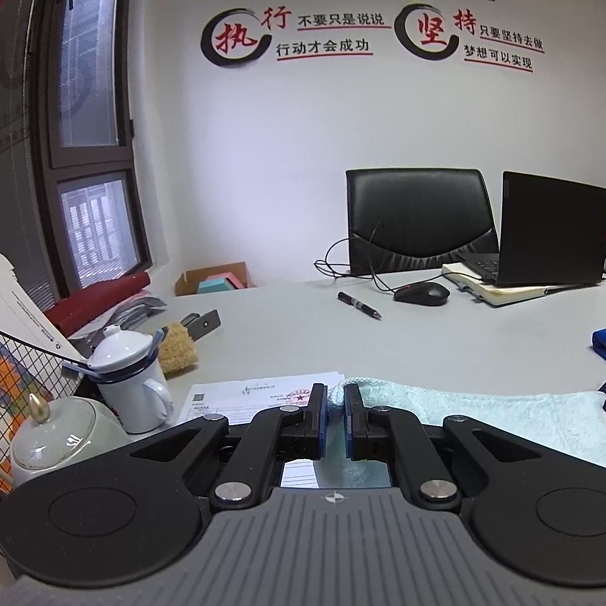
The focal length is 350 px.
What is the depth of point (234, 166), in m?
1.700
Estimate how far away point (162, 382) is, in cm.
38.9
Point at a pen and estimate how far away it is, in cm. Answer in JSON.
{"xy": [344, 297], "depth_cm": 69.5}
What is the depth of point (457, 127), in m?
1.719
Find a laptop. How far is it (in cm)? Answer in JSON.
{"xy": [554, 222], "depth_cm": 58.7}
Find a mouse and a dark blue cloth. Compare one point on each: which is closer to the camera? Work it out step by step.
Mouse: at (422, 293), depth ≈ 65.1 cm
Dark blue cloth: at (601, 337), depth ≈ 42.4 cm
Compare the depths: 42.4 < 65.1
Answer: dark blue cloth
